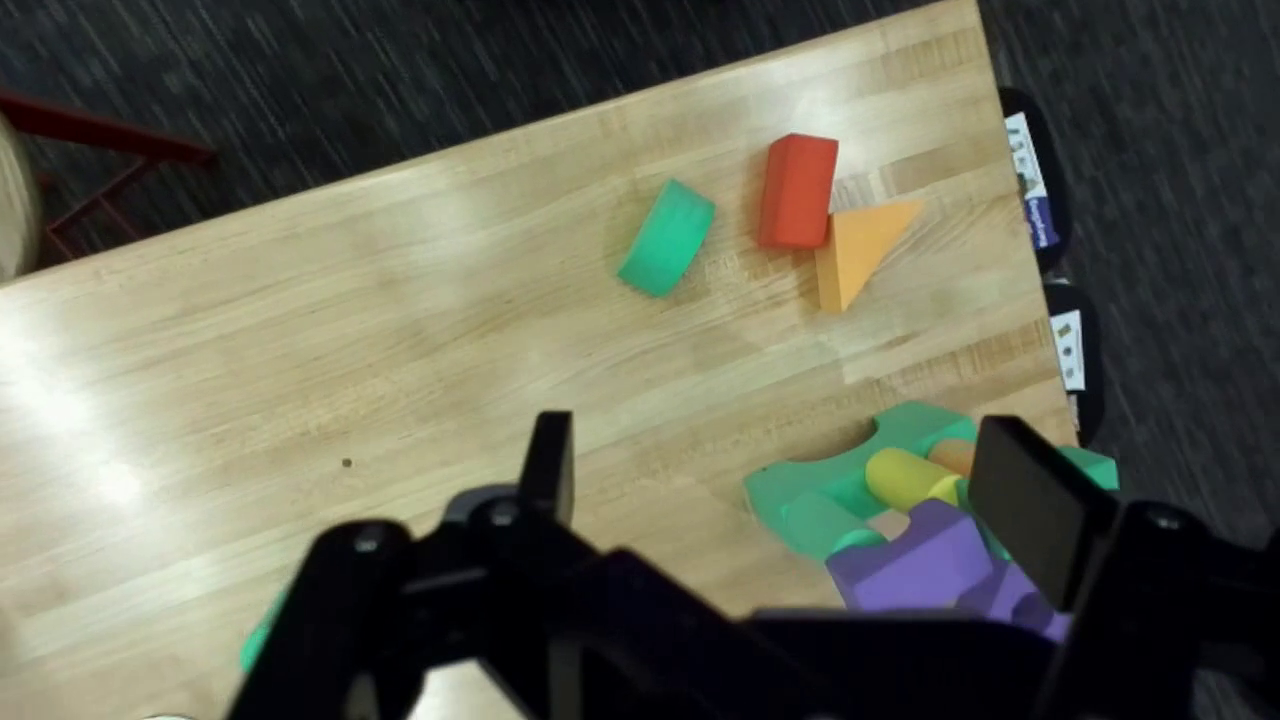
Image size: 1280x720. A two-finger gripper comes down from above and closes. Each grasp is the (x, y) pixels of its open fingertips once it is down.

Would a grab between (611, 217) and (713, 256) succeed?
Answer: Yes

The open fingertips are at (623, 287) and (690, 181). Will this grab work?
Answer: Yes

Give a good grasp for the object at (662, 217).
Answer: [[627, 217], [698, 257]]

